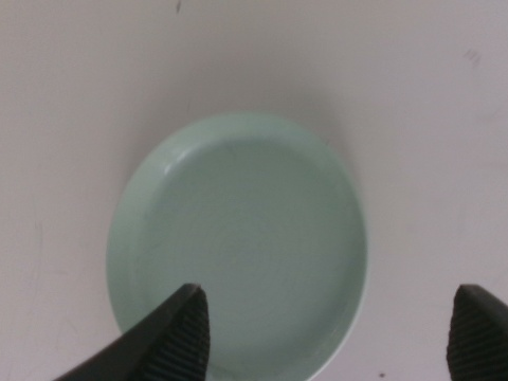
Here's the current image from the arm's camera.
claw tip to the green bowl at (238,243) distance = 20.9 cm
